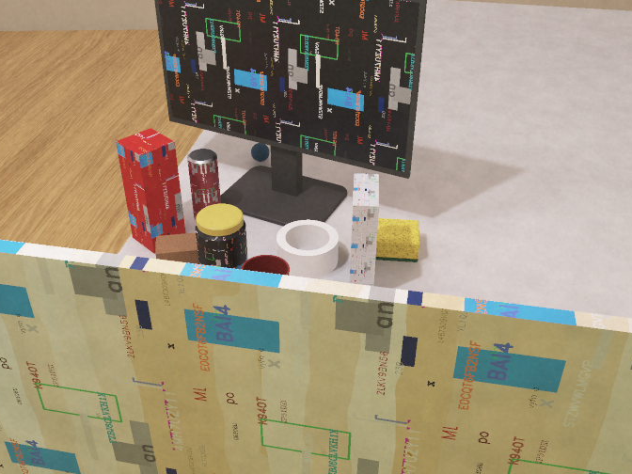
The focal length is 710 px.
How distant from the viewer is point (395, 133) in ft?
3.98

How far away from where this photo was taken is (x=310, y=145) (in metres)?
1.30

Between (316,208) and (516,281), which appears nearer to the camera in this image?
(516,281)

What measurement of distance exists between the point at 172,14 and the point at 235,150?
362 millimetres

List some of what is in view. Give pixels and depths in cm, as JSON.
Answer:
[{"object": "box", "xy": [150, 186], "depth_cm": 118.8}, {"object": "can", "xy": [203, 179], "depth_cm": 127.7}, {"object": "ball", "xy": [260, 151], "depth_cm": 150.2}]

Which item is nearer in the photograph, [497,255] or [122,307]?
[122,307]

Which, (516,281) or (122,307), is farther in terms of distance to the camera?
(516,281)

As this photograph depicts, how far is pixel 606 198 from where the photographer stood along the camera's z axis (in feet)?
4.64

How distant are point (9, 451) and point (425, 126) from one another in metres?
1.13

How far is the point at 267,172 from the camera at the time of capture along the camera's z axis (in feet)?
4.83

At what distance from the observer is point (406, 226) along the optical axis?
1262 mm

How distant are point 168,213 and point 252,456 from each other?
53.8 cm

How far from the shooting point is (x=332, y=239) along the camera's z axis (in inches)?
47.86

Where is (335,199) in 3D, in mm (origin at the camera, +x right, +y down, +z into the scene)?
(37, -72, 1388)

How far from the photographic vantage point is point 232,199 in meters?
1.39

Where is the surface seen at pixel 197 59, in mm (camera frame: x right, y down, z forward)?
(-220, -327, 1316)

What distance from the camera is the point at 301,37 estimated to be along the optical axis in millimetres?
1194

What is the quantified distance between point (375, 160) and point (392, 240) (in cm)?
14.6
